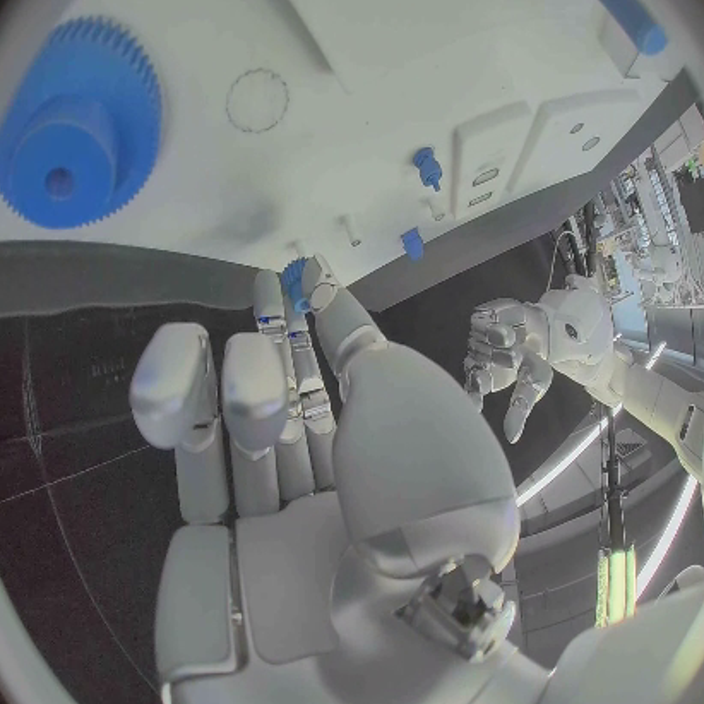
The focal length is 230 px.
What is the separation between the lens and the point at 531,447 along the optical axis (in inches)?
43.02

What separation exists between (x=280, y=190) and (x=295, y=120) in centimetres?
3.9

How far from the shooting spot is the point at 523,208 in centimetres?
25.2

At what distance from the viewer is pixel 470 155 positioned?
11.7cm

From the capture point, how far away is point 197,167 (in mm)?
72

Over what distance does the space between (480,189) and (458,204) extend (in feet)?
0.080

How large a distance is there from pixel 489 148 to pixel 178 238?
0.642 ft

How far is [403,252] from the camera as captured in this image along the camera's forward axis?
0.941 ft

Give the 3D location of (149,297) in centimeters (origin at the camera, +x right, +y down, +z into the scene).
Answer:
(-15.3, -3.3, 13.3)

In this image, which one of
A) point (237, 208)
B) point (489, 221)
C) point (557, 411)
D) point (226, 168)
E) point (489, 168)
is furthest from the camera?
point (557, 411)

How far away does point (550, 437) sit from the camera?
109.6cm

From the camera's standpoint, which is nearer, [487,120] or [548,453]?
[487,120]

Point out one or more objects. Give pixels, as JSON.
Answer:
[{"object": "blue gear", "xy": [74, 129]}]

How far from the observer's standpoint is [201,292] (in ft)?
0.556

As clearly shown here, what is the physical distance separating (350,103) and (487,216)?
257 mm

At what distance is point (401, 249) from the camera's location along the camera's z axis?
0.896 ft

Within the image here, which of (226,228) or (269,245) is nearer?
(226,228)

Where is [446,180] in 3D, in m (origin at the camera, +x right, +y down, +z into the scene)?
(0.074, -0.108, 0.154)
